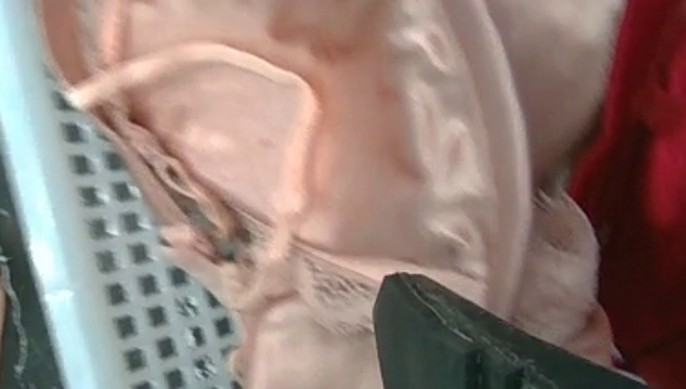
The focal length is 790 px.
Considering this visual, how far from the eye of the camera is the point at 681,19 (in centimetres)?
19.7

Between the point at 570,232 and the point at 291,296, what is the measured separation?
0.073 metres

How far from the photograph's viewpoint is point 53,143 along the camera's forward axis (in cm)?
22.8

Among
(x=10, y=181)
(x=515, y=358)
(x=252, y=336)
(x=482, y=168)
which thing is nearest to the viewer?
(x=515, y=358)

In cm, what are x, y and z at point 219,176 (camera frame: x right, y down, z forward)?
(-3.5, -0.5, 22.3)

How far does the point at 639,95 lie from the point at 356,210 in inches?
2.79

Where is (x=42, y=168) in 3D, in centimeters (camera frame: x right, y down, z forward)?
(-8.9, -0.8, 22.4)

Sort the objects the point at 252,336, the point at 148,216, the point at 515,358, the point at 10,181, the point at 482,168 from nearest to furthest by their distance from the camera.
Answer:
the point at 515,358 < the point at 482,168 < the point at 252,336 < the point at 148,216 < the point at 10,181

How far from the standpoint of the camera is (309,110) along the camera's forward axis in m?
0.212

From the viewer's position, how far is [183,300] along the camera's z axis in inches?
10.05

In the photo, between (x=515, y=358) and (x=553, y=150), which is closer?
(x=515, y=358)

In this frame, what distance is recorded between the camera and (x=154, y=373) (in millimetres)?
236

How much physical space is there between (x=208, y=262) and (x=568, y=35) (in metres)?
0.118

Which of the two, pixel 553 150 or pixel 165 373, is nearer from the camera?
pixel 553 150

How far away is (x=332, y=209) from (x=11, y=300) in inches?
8.67

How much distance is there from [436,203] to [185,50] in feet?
0.284

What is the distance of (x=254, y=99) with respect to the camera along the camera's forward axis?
221 millimetres

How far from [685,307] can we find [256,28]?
125mm

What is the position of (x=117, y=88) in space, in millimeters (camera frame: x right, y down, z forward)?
(-66, -31, 225)

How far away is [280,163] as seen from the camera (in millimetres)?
216

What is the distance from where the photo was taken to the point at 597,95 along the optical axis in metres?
0.202

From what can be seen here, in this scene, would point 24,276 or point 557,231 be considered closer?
point 557,231

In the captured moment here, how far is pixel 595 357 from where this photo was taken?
0.208 metres
